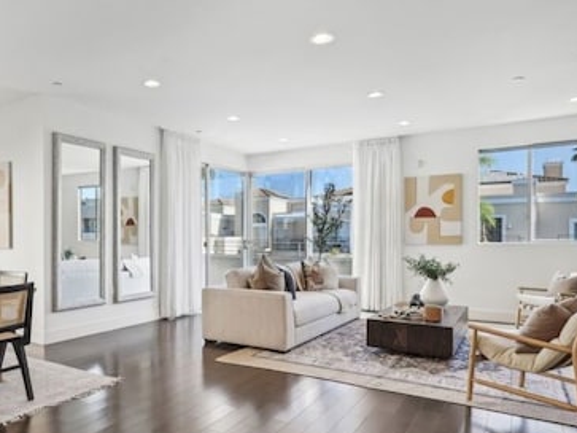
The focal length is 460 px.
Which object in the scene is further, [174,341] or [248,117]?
[248,117]

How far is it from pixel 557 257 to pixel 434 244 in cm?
145

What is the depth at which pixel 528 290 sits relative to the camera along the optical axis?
20.8 feet

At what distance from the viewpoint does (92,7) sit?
2.91 meters

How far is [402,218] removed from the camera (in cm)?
749

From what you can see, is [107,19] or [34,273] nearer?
[107,19]

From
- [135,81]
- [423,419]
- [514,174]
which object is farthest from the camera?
[514,174]

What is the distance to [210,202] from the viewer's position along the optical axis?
25.6 feet

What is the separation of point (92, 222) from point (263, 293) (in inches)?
89.7

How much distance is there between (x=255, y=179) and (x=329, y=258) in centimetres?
206

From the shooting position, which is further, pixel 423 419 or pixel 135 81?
pixel 135 81

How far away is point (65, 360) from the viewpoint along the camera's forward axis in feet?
12.9

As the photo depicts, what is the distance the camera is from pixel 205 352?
4.52 m

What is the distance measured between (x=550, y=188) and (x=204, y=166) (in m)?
4.97

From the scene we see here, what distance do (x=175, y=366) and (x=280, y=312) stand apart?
1166 mm

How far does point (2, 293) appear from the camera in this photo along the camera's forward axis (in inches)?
105

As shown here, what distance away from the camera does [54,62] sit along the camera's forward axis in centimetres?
377

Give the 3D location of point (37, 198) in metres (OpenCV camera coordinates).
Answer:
(-2.78, -0.21, 4.64)

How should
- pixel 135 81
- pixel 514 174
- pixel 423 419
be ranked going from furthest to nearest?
1. pixel 514 174
2. pixel 135 81
3. pixel 423 419

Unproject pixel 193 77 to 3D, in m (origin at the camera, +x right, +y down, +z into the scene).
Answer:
(-0.94, -1.34, 4.38)

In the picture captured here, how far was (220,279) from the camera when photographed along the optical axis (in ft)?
26.7

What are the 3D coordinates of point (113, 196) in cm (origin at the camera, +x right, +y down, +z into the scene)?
(-223, -25, 549)

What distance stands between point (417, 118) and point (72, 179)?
14.7 feet
